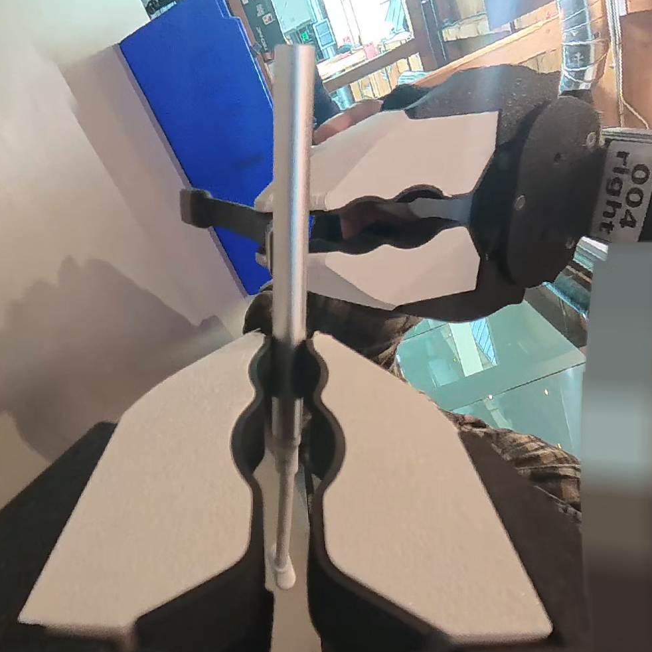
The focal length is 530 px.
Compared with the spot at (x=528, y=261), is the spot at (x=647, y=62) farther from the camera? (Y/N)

Y

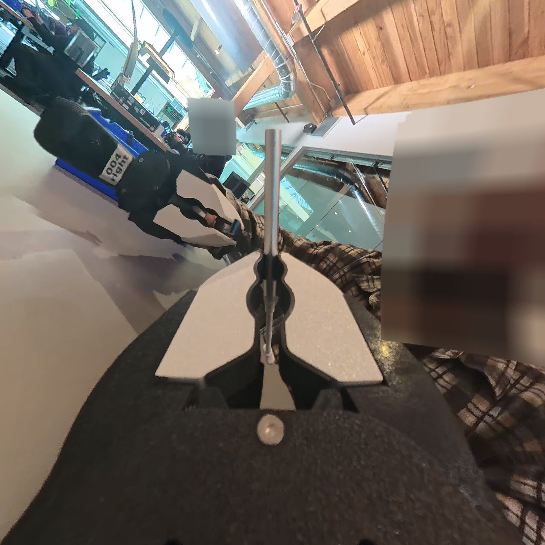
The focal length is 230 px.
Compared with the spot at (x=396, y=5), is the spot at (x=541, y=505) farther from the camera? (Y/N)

N

